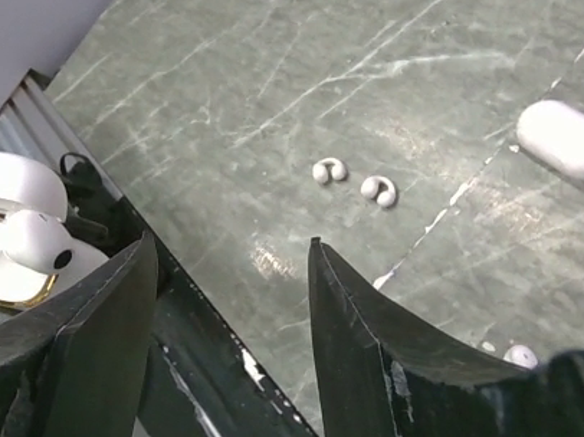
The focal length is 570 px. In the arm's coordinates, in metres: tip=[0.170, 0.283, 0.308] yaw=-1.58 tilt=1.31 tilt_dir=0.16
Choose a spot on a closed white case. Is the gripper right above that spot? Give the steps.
Closed white case: pixel (568, 140)
Going straight down, the gripper lands at: (474, 350)
Offset right in the picture ≈ 0.083 m
Offset up in the picture ≈ 0.127 m
Picture right, in the arm's axes = (cos(yaw), sin(yaw)) = (cos(-1.58), sin(-1.58)) = (-0.009, -1.000)
Picture up, in the arm's axes = (-sin(yaw), cos(yaw)) = (1.000, -0.009)
Move = offset right × picture right + offset up × picture up = 0.083 × (-0.009, -1.000) + 0.127 × (1.000, -0.009) = (0.126, -0.084) m
Goal = tip + move = (0.170, 0.283) + (0.126, -0.084) = (0.296, 0.199) m
Distance to move = √(0.126² + (-0.084)²) = 0.151 m
Lined up (within 0.02 m)? 0.151 ≥ 0.02, so no
